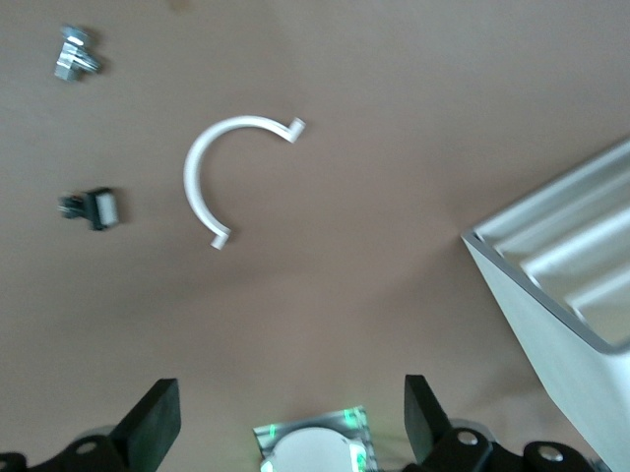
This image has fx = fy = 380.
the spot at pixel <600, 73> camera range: 47.5cm.
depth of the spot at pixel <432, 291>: 57.3cm.
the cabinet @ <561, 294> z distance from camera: 36.2cm.
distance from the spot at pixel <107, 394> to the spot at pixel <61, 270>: 21.9cm.
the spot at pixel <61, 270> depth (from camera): 52.2cm.
